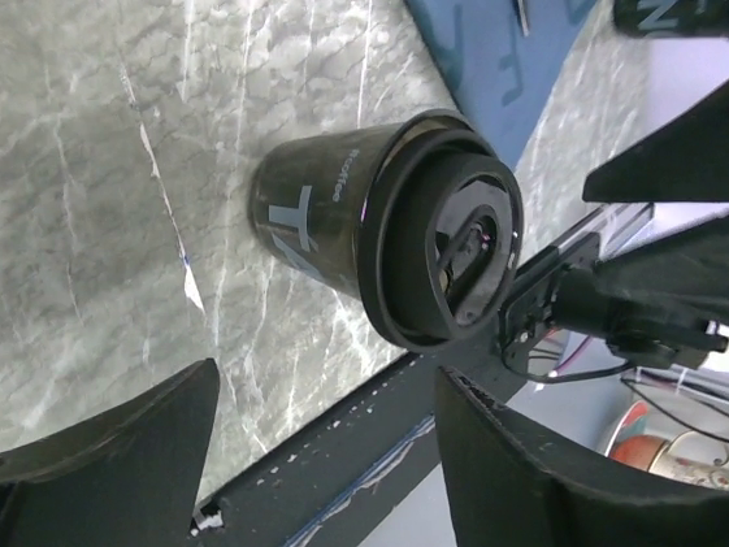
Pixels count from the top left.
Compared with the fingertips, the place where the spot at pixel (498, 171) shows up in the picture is higher.
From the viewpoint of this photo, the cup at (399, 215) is 18 cm away.
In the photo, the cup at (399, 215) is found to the right of the gripper.
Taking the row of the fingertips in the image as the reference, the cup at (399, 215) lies above it.
